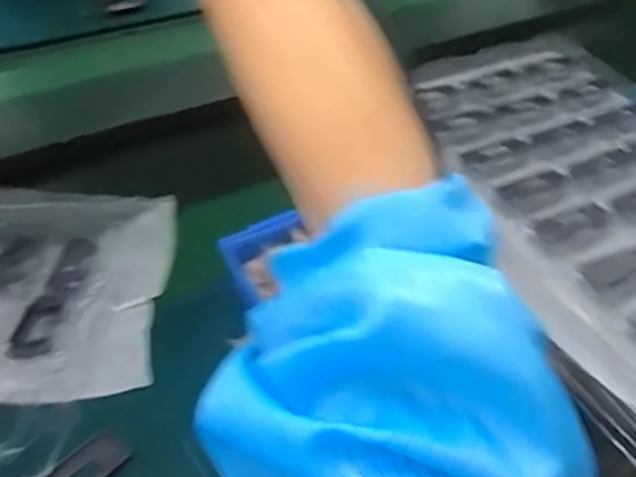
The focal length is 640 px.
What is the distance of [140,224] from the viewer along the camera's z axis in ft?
2.456

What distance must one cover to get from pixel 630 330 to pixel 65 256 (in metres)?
0.563

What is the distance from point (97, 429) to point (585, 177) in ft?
1.661

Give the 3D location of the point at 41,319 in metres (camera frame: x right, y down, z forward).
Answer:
(-0.263, 0.078, 0.649)

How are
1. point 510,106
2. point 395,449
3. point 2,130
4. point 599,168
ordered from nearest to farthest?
point 395,449, point 599,168, point 510,106, point 2,130

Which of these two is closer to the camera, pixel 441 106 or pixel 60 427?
pixel 60 427

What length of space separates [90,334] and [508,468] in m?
0.523

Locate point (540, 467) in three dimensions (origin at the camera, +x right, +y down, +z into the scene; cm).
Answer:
(6.8, 7.0, 18.7)

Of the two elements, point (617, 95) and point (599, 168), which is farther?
point (617, 95)

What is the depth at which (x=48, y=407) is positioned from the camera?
1.890 feet

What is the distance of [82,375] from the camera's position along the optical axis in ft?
1.970

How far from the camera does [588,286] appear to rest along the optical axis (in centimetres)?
51.7

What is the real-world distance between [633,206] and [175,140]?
62.4cm

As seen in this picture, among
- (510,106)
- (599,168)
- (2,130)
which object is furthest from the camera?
(2,130)

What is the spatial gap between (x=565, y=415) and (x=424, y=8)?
1.221m

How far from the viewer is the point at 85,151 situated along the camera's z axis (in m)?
0.918

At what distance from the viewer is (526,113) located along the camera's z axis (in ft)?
2.264

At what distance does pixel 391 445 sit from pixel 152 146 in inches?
31.94

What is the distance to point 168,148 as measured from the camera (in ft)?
3.059

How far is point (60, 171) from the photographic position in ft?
2.936

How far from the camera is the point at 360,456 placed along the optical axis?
188 mm

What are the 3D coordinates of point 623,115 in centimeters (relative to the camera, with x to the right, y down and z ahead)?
(35.0, -14.1, 69.4)

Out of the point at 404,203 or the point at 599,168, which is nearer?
the point at 404,203
